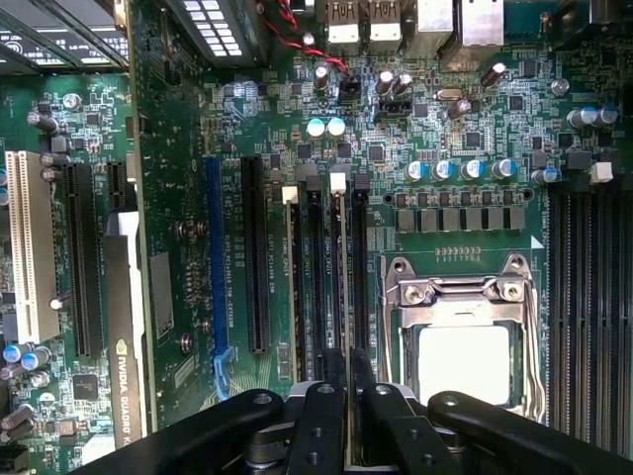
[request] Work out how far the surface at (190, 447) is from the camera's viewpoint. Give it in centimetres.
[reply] That's 8.1cm.
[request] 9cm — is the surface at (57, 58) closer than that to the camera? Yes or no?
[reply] No.
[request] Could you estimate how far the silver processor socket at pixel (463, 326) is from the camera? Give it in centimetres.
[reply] Around 18.1cm.
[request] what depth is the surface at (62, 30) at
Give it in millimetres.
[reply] About 144mm.
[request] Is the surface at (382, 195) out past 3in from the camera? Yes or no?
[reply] Yes.
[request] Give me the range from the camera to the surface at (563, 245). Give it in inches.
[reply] 7.2in, roughly.
